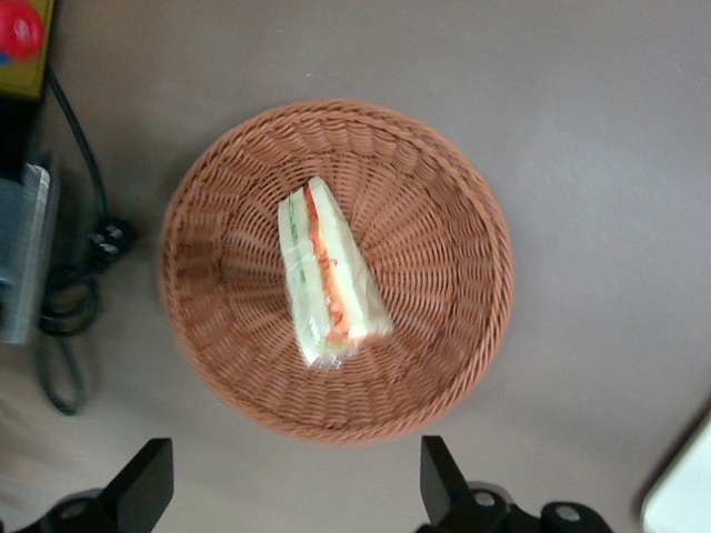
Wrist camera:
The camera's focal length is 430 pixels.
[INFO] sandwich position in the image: x=329, y=273
